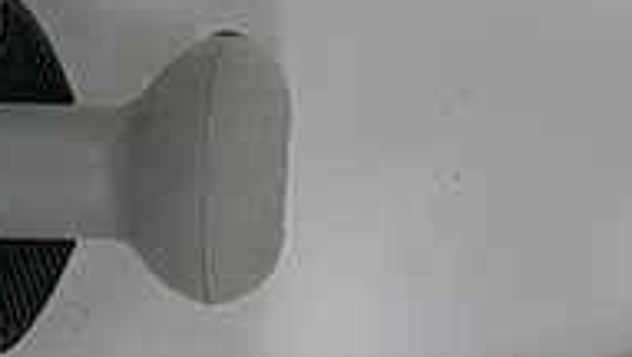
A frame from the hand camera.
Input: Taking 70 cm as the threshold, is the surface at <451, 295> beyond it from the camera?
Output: no
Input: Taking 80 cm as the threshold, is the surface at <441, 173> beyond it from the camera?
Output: no
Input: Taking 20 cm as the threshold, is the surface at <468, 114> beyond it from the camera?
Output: yes
